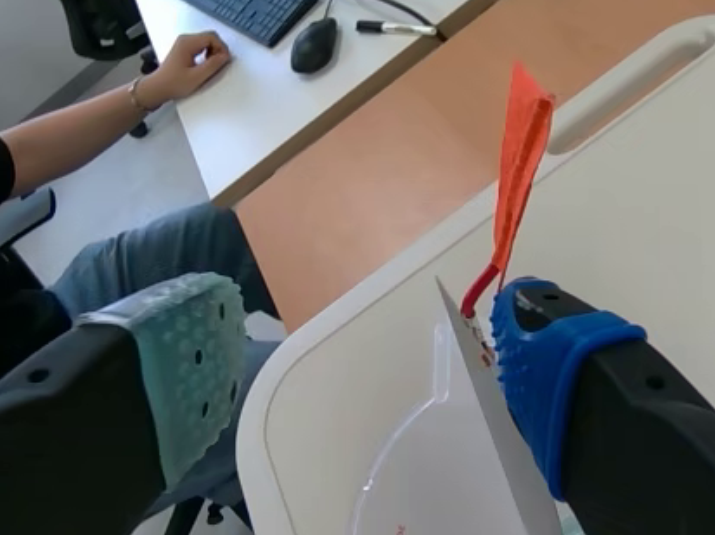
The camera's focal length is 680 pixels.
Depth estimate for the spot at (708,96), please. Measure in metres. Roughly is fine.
0.31 metres
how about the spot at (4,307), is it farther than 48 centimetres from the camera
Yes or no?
yes
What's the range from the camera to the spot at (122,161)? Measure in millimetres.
2682 millimetres
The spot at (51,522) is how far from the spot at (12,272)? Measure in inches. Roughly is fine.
43 inches
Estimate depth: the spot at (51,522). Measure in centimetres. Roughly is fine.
7 centimetres
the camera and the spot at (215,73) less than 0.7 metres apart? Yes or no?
no
